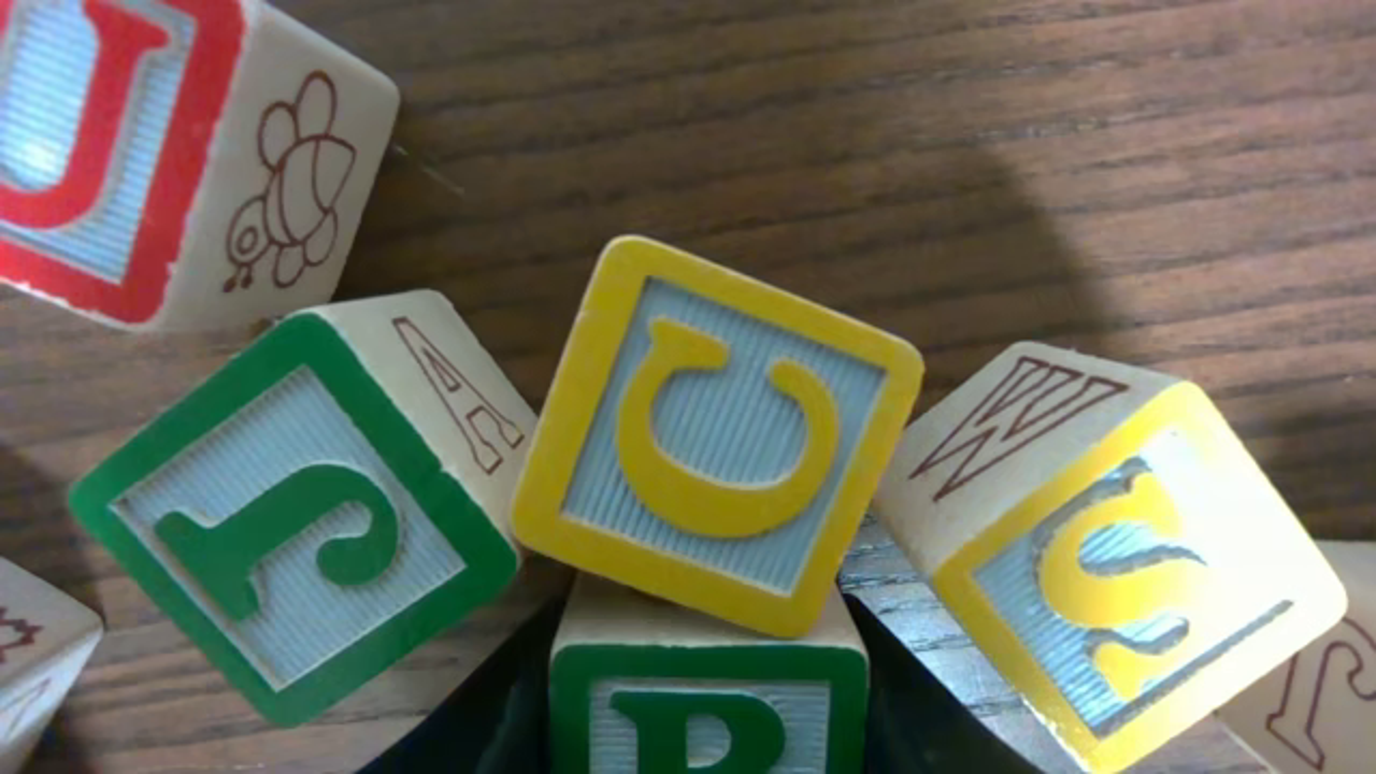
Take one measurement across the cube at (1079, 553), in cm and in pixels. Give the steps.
Real size ≈ 2.9 cm
Opposite edges: (972, 636), (1234, 437)
Size in the image = √((1234 - 972)² + (636 - 437)²) = 329 px
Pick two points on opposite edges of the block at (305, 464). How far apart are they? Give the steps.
Real size ≈ 2.9 cm
Opposite edges: (228, 365), (435, 632)
Size in the image = √((435 - 228)² + (632 - 365)²) = 338 px
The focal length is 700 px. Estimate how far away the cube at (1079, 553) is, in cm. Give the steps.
Depth = focal length × real size / size in the image = 700 × 2.9 / 329 = 6.2 cm
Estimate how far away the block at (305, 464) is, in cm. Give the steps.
Depth = focal length × real size / size in the image = 700 × 2.9 / 338 = 6.0 cm
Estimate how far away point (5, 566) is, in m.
0.092
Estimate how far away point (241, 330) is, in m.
0.088
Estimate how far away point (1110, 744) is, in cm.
6.8
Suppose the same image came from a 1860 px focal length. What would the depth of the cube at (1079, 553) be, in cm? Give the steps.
Depth = focal length × real size / size in the image = 1860 × 2.9 / 329 = 16.4 cm
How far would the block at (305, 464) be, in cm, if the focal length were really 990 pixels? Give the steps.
Depth = focal length × real size / size in the image = 990 × 2.9 / 338 = 8.5 cm
